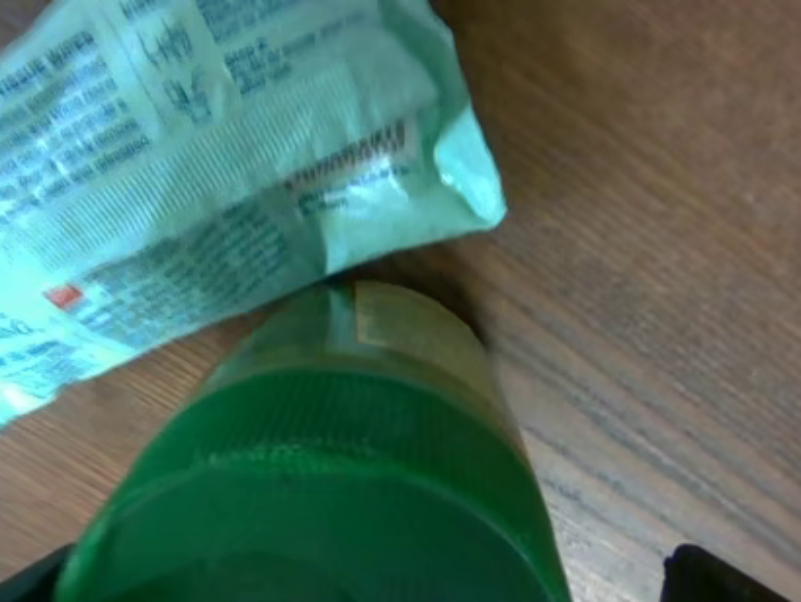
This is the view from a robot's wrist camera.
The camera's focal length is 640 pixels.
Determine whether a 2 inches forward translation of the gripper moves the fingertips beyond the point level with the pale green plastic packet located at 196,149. yes
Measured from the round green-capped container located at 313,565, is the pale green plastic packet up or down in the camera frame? up
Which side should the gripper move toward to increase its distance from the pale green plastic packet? right
